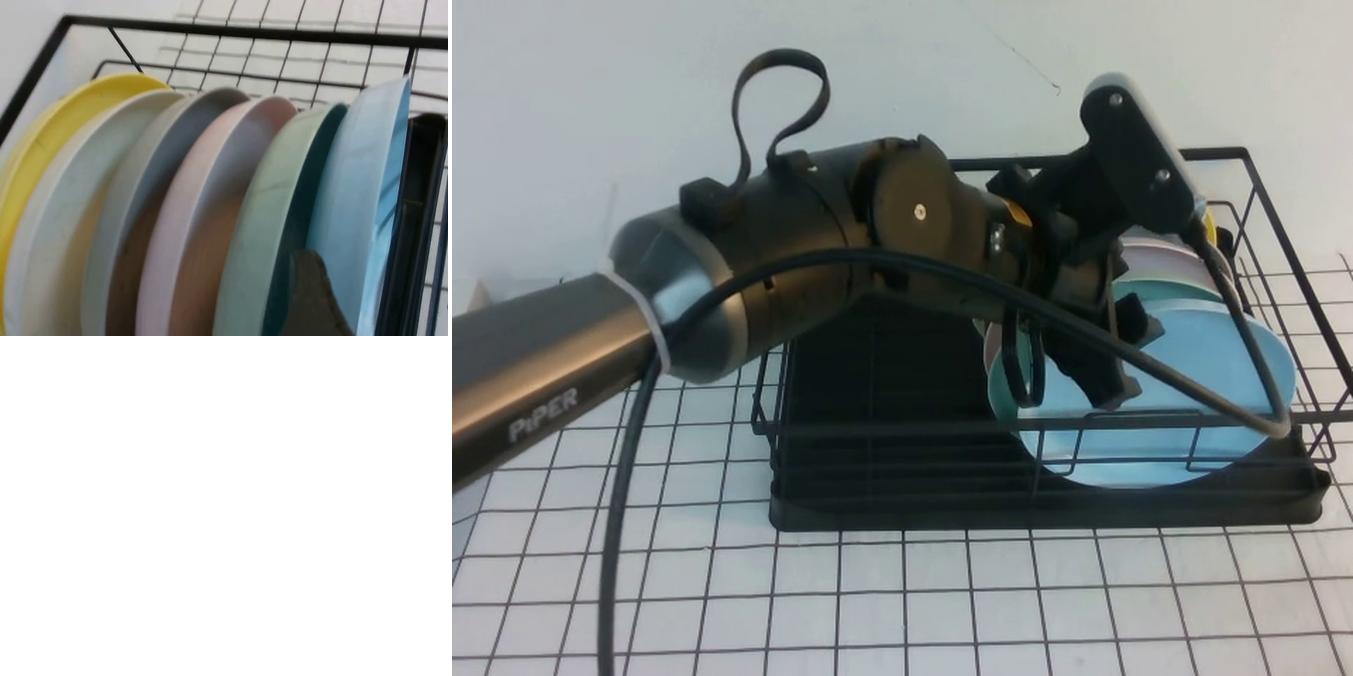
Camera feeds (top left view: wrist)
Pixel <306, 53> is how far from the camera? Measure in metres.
roughly 0.505 m
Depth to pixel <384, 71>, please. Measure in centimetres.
roughly 46.4 cm
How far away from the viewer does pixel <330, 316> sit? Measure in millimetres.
roughly 80 mm
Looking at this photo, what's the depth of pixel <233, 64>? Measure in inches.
roughly 20.7 in
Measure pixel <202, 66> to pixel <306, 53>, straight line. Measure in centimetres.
roughly 12.8 cm
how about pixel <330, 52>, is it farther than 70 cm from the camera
no
